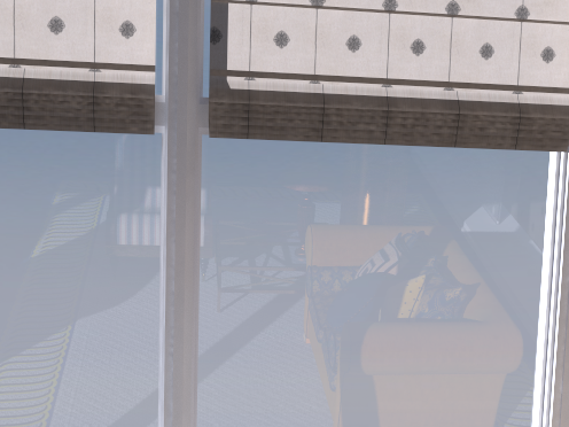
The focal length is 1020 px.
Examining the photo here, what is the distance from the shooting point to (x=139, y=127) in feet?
12.1

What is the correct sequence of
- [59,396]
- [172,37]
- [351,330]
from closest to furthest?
1. [172,37]
2. [59,396]
3. [351,330]

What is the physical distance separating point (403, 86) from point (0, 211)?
22157 millimetres

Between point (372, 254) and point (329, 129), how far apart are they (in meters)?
22.7

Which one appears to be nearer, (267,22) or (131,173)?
(267,22)

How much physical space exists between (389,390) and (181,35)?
74.7 ft

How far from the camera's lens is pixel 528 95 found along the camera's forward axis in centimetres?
382

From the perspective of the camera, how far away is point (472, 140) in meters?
3.79

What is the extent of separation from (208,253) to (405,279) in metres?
5.12

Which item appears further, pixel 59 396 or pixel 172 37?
pixel 59 396

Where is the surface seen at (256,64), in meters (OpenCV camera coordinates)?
(-0.10, -0.53, 3.73)

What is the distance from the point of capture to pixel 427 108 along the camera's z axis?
3743 mm

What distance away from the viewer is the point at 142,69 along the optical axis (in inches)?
145

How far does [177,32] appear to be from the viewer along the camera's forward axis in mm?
3674

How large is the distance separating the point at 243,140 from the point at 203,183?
5.34 feet

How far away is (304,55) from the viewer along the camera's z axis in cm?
374

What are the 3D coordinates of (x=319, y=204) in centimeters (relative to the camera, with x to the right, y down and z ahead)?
(92, -22, 2653)

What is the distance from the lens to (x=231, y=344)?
25.2 metres

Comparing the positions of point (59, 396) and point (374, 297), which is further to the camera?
point (374, 297)

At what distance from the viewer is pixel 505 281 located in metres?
26.6

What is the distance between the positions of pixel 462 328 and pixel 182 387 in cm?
2309

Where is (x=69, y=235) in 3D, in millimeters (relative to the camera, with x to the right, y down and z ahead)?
(-5135, 561, 24988)

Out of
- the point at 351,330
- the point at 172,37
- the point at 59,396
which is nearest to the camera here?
the point at 172,37
